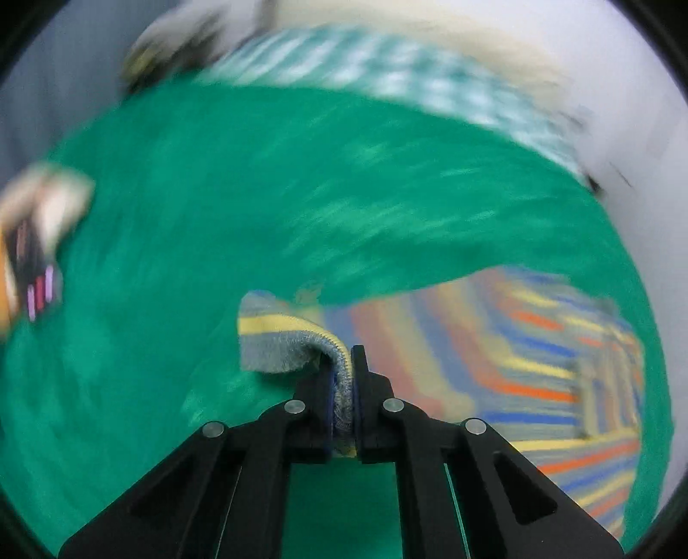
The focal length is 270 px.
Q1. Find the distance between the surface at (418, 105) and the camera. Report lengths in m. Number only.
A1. 0.633

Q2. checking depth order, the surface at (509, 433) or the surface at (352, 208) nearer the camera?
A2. surface at (509, 433)

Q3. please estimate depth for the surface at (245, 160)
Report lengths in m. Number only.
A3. 0.312

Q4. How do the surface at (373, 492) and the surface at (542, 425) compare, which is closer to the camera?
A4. surface at (373, 492)

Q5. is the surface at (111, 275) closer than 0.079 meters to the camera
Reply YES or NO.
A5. NO

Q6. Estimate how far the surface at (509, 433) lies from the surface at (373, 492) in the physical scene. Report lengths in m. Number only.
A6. 0.122

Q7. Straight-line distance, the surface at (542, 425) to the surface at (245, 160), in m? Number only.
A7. 0.454

